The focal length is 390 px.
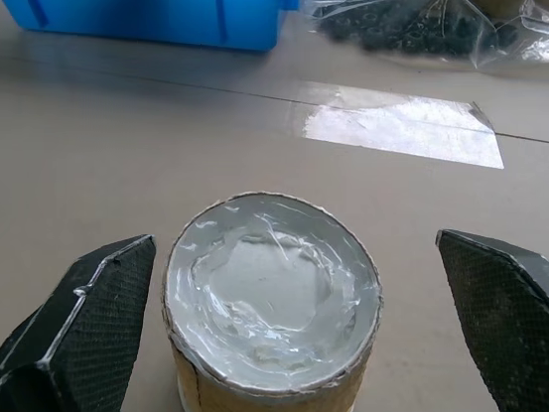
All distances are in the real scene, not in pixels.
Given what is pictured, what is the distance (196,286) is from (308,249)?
0.03m

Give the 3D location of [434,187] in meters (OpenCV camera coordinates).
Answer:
(0.088, -0.010, 0.218)

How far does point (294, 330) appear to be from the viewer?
0.311 ft

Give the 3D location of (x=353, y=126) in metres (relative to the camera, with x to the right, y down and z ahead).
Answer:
(0.050, -0.050, 0.249)

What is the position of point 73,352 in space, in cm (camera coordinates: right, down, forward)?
(-3.2, 2.3, 6.0)

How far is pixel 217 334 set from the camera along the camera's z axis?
92 millimetres

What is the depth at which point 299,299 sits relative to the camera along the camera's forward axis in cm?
10.0

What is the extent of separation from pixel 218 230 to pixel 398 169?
0.15m

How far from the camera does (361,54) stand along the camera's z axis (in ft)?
0.98

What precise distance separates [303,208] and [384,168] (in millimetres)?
126

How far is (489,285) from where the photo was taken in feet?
0.26

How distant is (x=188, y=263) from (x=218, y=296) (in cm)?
1.2

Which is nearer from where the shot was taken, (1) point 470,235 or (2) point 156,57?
(1) point 470,235

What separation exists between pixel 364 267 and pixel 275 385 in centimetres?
3.9

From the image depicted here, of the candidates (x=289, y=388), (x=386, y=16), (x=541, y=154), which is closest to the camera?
(x=289, y=388)

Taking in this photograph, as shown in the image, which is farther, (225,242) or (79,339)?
(225,242)

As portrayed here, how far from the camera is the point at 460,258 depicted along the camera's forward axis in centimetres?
9.2

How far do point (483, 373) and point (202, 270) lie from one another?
67mm

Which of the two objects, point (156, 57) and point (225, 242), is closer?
point (225, 242)

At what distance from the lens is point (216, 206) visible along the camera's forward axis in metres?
0.11

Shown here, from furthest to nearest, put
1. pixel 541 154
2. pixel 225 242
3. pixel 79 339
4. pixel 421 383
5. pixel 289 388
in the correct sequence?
pixel 541 154, pixel 421 383, pixel 225 242, pixel 289 388, pixel 79 339

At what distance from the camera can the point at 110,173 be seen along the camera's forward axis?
0.22 meters

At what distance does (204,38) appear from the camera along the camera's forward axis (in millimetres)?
298
